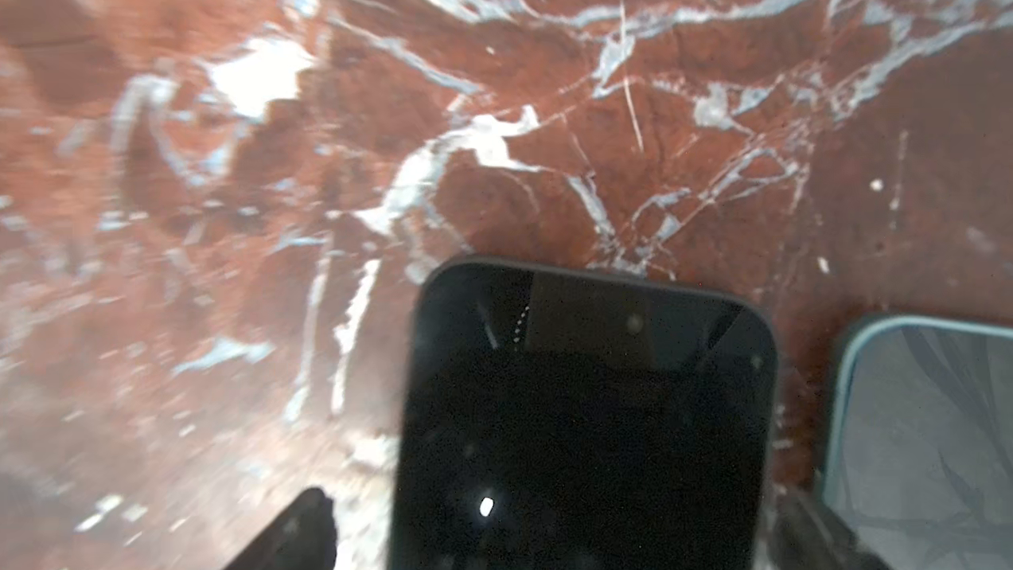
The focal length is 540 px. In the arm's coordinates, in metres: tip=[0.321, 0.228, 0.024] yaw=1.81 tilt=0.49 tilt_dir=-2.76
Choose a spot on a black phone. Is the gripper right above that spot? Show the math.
Black phone: at (581, 453)
Going straight down, the gripper lands at: (547, 478)
Offset right in the picture ≈ 0.006 m
Offset up in the picture ≈ 0.005 m
Picture right, in the arm's axes = (cos(yaw), sin(yaw)) = (cos(1.81), sin(1.81)) = (-0.237, 0.972)
Picture up, in the arm's axes = (-sin(yaw), cos(yaw)) = (-0.972, -0.237)
Move = offset right × picture right + offset up × picture up = 0.006 × (-0.237, 0.972) + 0.005 × (-0.972, -0.237) = (-0.006, 0.005) m
New position = tip + move = (0.321, 0.228) + (-0.006, 0.005) = (0.315, 0.233) m
Length of the move = √((-0.006)² + 0.005²) = 0.008 m
Lined up (within 0.02 m)? 0.008 < 0.02, so yes
